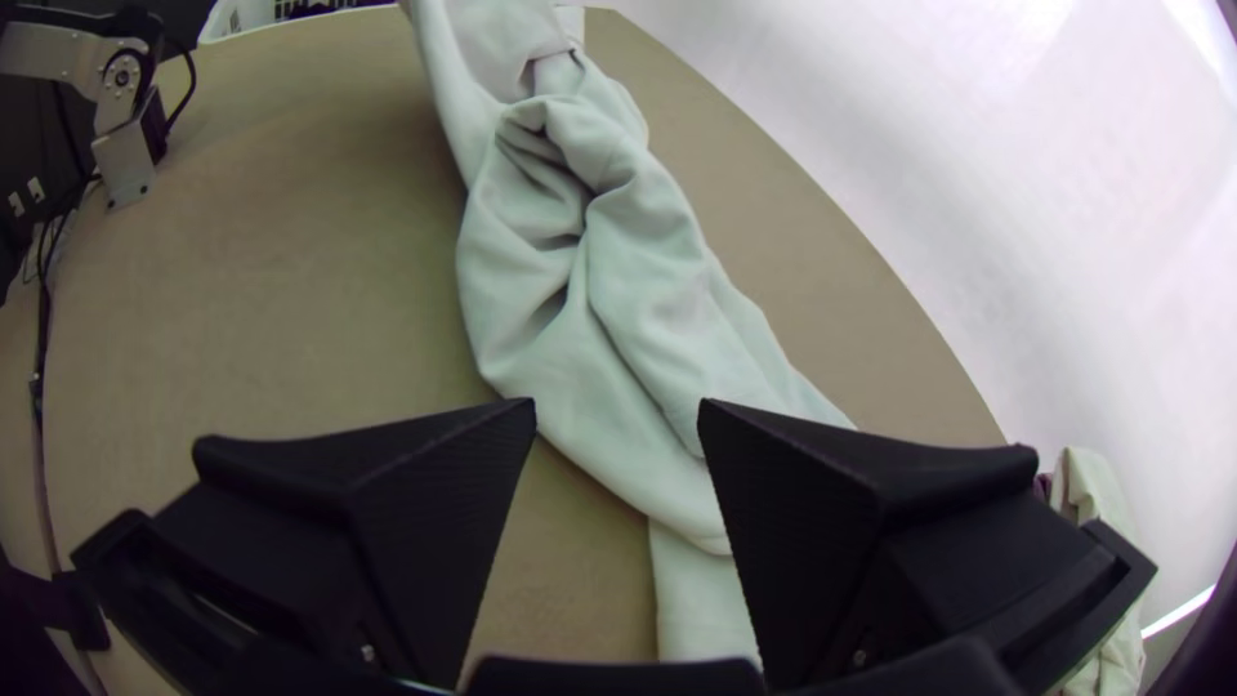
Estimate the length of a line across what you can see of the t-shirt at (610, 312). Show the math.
True size: about 12.9 cm
Edges: (493, 387), (710, 250)
Apparent size = sqrt((710 - 493)^2 + (387 - 250)^2) = 257 px
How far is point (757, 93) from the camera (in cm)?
54.4
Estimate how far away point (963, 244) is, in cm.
38.7
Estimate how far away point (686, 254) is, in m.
0.225
